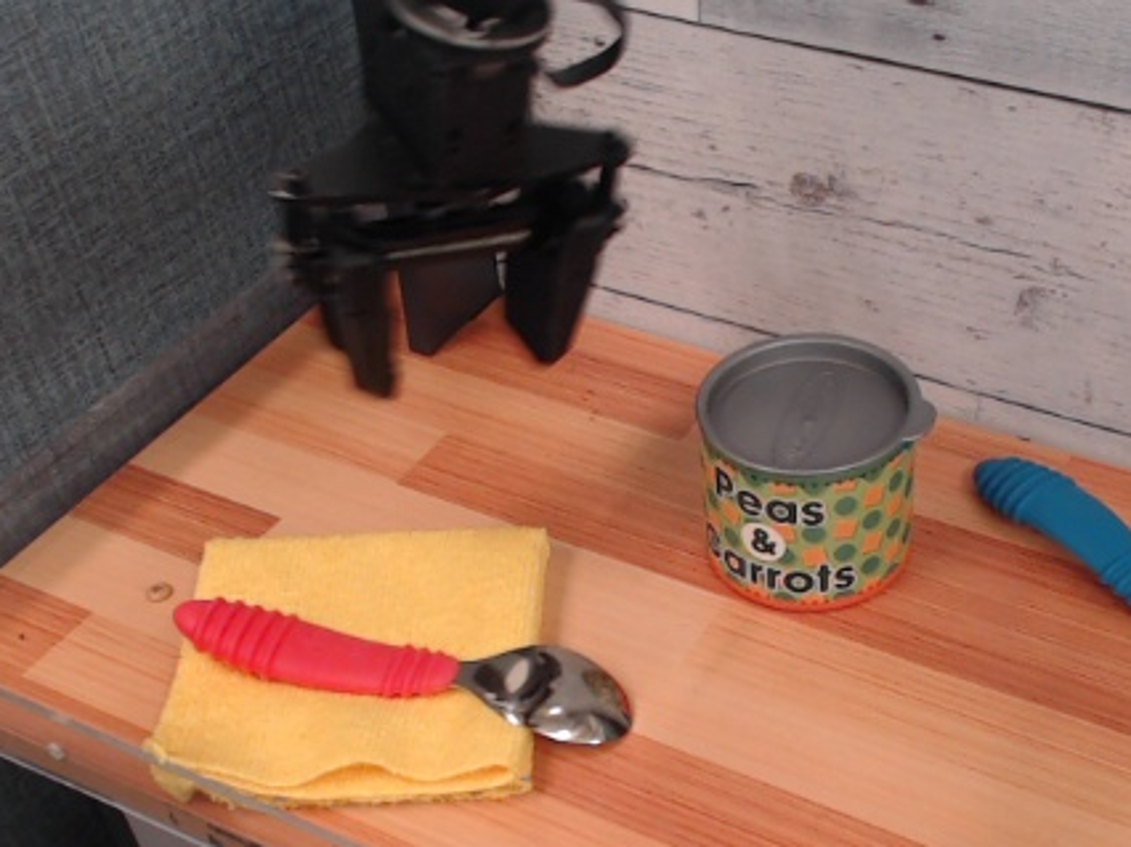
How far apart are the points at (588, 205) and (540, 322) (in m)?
0.039
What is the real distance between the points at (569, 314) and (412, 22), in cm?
10.5
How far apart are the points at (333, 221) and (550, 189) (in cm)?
6.5
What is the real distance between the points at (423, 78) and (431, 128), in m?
0.012
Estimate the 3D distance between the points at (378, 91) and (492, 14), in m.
0.055
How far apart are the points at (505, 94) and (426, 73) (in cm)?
2.2
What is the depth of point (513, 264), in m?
0.482
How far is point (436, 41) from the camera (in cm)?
38.8
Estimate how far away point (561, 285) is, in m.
0.465
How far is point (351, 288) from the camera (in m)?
0.426
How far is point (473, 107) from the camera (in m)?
0.410
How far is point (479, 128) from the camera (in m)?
0.415
